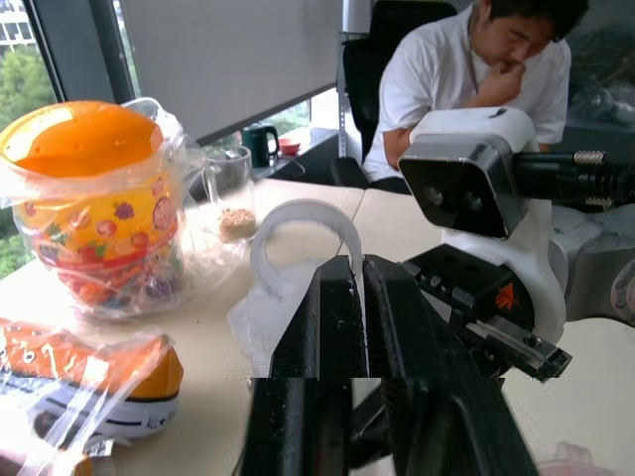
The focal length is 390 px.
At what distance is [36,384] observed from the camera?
9.55 inches

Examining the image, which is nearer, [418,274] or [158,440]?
[418,274]

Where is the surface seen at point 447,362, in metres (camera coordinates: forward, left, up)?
(0.063, -0.021, -0.020)

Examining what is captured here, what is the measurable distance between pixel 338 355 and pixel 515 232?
120 millimetres

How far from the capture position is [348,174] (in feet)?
3.337

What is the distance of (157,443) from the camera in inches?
11.24

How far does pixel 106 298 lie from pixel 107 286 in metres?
0.015

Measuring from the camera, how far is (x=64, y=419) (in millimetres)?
228

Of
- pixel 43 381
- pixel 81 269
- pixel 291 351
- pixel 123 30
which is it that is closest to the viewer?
pixel 291 351

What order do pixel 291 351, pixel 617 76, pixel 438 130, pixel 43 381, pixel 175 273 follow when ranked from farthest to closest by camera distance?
1. pixel 617 76
2. pixel 175 273
3. pixel 43 381
4. pixel 438 130
5. pixel 291 351

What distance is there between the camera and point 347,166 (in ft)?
3.466

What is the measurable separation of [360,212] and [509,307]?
467 millimetres

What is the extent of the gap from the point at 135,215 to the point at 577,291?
32.5cm

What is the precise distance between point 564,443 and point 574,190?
0.840ft

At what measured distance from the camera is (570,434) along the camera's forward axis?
294 millimetres

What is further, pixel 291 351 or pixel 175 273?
pixel 175 273

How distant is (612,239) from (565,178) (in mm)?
91

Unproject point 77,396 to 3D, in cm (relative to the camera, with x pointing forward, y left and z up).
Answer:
(23.8, 14.9, -9.5)

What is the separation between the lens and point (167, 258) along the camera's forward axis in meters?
0.388

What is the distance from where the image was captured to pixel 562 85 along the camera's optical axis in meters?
0.958

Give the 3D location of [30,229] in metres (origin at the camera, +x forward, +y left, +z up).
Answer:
(0.318, 0.238, 0.011)

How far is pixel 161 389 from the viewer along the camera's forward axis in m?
0.265

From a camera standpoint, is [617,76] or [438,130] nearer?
[438,130]
